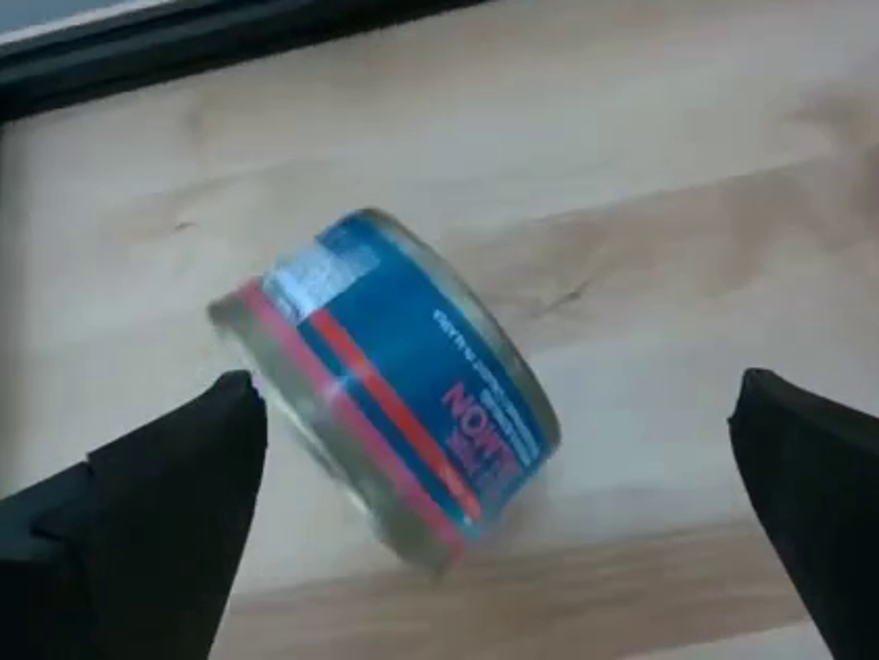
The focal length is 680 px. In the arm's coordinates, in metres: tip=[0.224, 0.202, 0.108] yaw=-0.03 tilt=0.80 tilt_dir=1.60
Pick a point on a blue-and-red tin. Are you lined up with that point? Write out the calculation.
Blue-and-red tin: pixel (391, 399)
Going straight down, the gripper lands at: (496, 442)
Error right in the picture ≈ -0.019 m
Error up in the picture ≈ 0.006 m
Picture right, in the arm's axes = (cos(yaw), sin(yaw)) = (cos(-0.03), sin(-0.03)) = (1.000, -0.030)
Picture up, in the arm's axes = (-sin(yaw), cos(yaw)) = (0.030, 1.000)
Move = error right * picture right + error up * picture up = -0.019 * (1.000, -0.030) + 0.006 * (0.030, 1.000) = (-0.019, 0.007) m
Target = tip + move = (0.224, 0.202) + (-0.019, 0.007) = (0.205, 0.209) m
Distance to move = sqrt((-0.019)^2 + 0.007^2) = 0.02025 m
Lined up (within 0.02 m)? 0.02025 >= 0.02, so no
